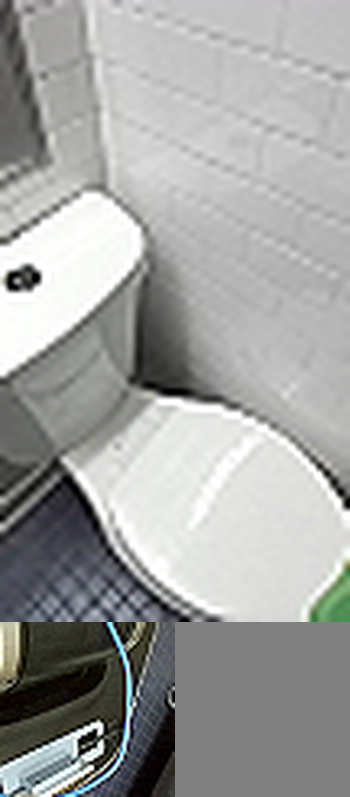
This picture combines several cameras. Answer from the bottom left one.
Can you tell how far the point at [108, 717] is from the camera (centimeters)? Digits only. 42.7
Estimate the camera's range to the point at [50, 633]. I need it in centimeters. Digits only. 20.9
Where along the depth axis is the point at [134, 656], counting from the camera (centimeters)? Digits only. 44.0
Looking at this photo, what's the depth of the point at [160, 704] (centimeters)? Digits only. 131.2
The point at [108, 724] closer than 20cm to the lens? No.
